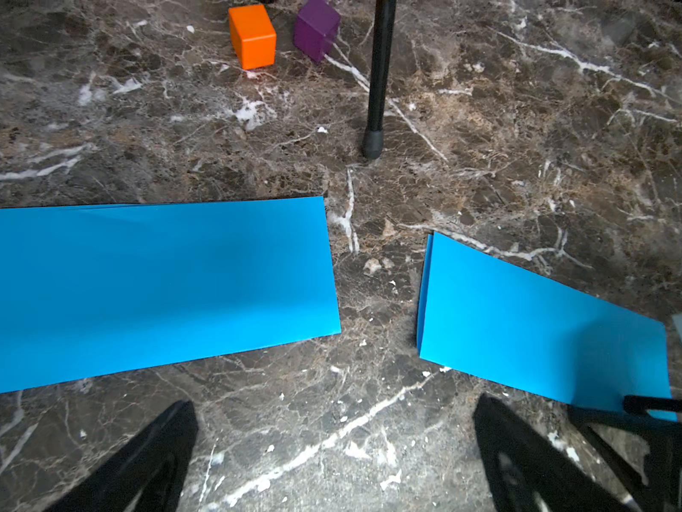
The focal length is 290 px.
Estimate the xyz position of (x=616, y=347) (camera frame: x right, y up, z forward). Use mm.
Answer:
(283, -88, 307)

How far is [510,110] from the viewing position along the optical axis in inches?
12.98

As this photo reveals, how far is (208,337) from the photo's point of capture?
0.657ft

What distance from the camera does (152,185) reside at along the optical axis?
8.22 inches

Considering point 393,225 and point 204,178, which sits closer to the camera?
point 204,178

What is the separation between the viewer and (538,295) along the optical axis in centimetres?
29.2

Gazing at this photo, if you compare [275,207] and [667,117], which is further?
[667,117]

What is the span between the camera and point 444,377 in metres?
0.247

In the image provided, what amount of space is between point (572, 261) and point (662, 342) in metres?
0.134

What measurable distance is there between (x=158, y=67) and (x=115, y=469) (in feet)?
0.877

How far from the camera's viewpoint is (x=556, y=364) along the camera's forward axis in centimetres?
28.1

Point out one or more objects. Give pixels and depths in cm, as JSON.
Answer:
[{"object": "orange block", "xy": [252, 35], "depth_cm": 22.2}, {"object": "purple block", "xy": [315, 28], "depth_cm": 23.9}]

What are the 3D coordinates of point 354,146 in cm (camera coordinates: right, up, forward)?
(1.1, 9.5, 26.4)

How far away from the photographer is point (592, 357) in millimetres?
295

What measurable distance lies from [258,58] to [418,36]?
18.3 centimetres

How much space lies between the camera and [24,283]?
173 mm

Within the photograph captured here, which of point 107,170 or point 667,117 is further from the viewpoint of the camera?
point 667,117

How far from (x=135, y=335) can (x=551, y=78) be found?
1.655 feet
